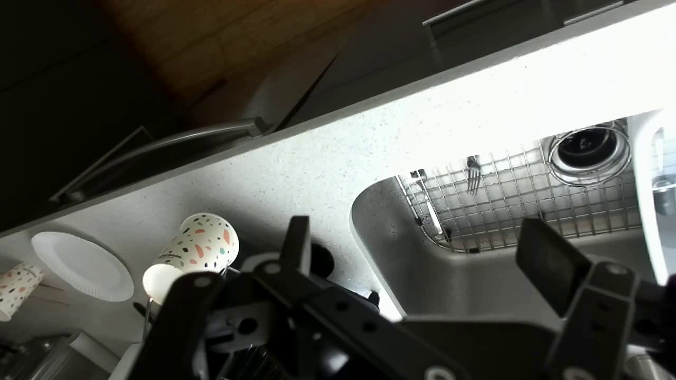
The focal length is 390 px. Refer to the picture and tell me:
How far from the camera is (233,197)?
599 millimetres

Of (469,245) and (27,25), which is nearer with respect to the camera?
(469,245)

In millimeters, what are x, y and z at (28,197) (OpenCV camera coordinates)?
(-1031, 19, 1278)

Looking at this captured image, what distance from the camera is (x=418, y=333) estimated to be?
94mm

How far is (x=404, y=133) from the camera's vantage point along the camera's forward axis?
1.504 ft

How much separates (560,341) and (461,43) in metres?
0.511

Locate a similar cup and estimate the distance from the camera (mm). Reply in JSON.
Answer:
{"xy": [18, 288], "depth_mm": 884}

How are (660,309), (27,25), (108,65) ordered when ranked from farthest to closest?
(108,65), (27,25), (660,309)

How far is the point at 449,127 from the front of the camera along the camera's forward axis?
0.441 metres

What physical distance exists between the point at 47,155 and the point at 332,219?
1.263 metres

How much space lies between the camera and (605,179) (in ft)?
2.131

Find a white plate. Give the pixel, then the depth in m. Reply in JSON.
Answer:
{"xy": [81, 265], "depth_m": 0.855}

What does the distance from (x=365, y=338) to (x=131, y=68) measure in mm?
1819

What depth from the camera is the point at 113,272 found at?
83.5 cm

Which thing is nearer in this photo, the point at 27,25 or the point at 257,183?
the point at 257,183

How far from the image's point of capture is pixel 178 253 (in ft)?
1.492

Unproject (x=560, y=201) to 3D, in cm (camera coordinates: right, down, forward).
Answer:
(40.8, 1.8, 72.2)

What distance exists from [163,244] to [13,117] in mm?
983

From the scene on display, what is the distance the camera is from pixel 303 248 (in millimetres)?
133
